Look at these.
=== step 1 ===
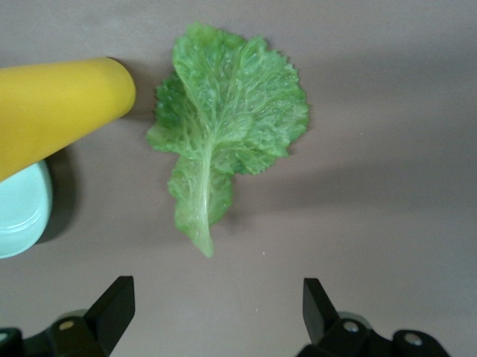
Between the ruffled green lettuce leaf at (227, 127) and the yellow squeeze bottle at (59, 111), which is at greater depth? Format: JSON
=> {"answer": "ruffled green lettuce leaf"}
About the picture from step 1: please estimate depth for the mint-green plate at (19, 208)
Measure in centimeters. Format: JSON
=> {"answer_cm": 28.9}
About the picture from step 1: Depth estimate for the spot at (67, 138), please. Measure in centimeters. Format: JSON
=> {"answer_cm": 15.7}
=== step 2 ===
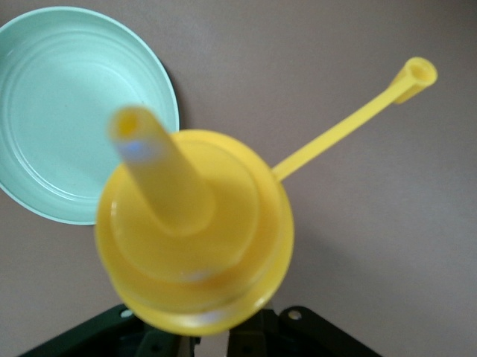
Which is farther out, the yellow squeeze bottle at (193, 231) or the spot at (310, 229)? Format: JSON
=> {"answer": "spot at (310, 229)"}
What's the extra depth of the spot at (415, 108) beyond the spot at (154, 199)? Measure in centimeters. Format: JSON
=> {"answer_cm": 21.5}
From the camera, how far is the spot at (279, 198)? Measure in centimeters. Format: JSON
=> {"answer_cm": 8.2}
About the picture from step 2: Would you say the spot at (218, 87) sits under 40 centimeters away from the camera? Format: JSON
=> {"answer": true}
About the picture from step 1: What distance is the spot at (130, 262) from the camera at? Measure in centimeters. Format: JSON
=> {"answer_cm": 31.4}
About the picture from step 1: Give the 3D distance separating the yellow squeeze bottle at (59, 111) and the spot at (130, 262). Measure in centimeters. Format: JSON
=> {"answer_cm": 21.1}
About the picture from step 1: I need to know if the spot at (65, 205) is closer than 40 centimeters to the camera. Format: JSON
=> {"answer": true}
